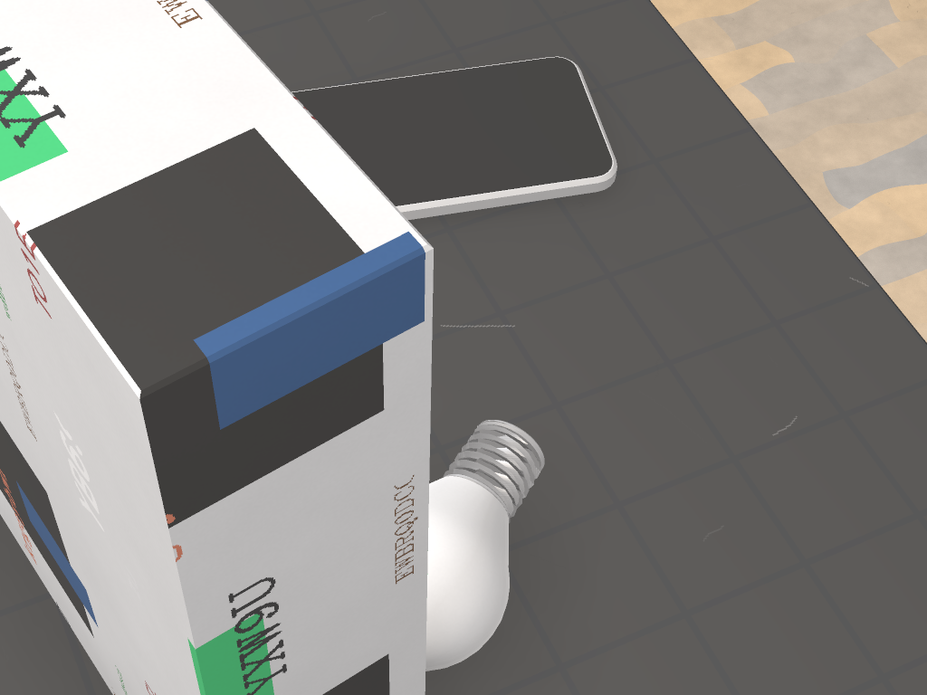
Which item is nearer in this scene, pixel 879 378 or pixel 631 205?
pixel 879 378

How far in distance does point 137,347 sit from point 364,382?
4.7 centimetres

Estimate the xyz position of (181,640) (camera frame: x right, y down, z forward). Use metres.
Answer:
(-0.058, 0.060, 0.332)

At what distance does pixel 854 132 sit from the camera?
187.8 cm

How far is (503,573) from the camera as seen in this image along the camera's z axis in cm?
48.3

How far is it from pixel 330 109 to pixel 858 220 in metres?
1.253

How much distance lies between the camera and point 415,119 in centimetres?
64.0

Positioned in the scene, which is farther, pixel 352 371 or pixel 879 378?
pixel 879 378

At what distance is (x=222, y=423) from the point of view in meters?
0.273

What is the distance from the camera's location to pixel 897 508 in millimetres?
545

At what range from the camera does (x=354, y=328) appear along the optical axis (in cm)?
27.8

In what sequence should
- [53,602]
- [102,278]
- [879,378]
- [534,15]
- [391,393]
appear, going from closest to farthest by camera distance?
[102,278] → [391,393] → [53,602] → [879,378] → [534,15]

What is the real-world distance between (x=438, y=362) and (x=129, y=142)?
11.67 inches

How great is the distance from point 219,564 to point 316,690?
76 mm

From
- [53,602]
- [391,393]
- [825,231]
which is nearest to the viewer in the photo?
[391,393]

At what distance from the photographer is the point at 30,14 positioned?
0.308 metres

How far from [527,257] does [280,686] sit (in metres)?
0.281

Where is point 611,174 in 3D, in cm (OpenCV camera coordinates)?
(5.7, -6.7, 62.6)

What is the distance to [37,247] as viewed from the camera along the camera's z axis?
27.2cm

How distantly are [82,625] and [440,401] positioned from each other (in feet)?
0.496

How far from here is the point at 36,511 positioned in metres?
0.443

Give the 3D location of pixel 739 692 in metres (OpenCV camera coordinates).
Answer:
(0.085, 0.107, 0.502)
